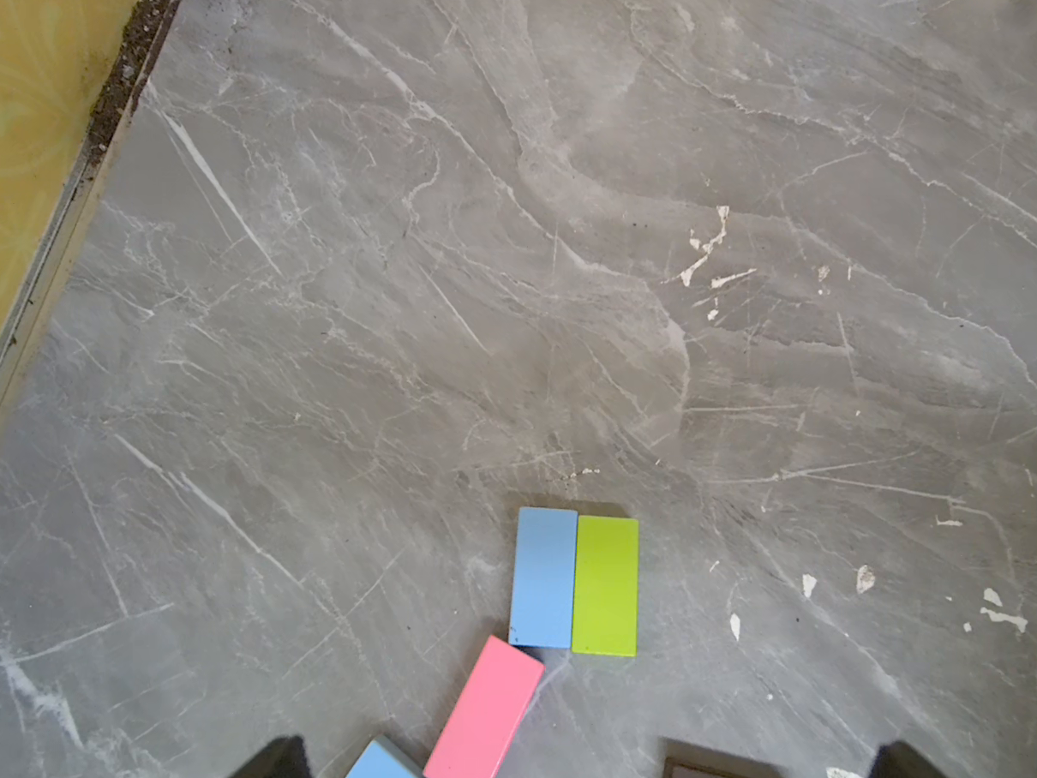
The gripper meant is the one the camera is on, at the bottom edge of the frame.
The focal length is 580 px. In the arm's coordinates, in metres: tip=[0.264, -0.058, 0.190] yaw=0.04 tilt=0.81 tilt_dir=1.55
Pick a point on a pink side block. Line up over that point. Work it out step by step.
Pink side block: at (496, 697)
Spot straight below the gripper: (553, 701)
Offset right in the picture ≈ -0.026 m
Offset up in the picture ≈ 0.003 m
Picture right, in the arm's axes = (cos(yaw), sin(yaw)) = (cos(0.04), sin(0.04)) = (0.999, 0.040)
Picture up, in the arm's axes = (-sin(yaw), cos(yaw)) = (-0.040, 0.999)
Move = offset right · picture right + offset up · picture up = -0.026 · (0.999, 0.040) + 0.003 · (-0.040, 0.999) = (-0.026, 0.002) m
Goal = tip + move = (0.264, -0.058) + (-0.026, 0.002) = (0.238, -0.056) m
Length of the move = √((-0.026)² + 0.002²) = 0.026 m
Lined up already (within 0.02 m)? 0.026 ≥ 0.02, so no
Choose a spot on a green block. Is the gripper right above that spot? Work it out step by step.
Green block: at (610, 536)
Spot straight below the gripper: (553, 701)
Offset right in the picture ≈ 0.027 m
Offset up in the picture ≈ 0.070 m
Picture right, in the arm's axes = (cos(yaw), sin(yaw)) = (cos(0.04), sin(0.04)) = (0.999, 0.040)
Picture up, in the arm's axes = (-sin(yaw), cos(yaw)) = (-0.040, 0.999)
Move = offset right · picture right + offset up · picture up = 0.027 · (0.999, 0.040) + 0.070 · (-0.040, 0.999) = (0.024, 0.071) m
Goal = tip + move = (0.264, -0.058) + (0.024, 0.071) = (0.288, 0.013) m
Length of the move = √(0.024² + 0.071²) = 0.075 m
Lined up (within 0.02 m)? 0.075 ≥ 0.02, so no
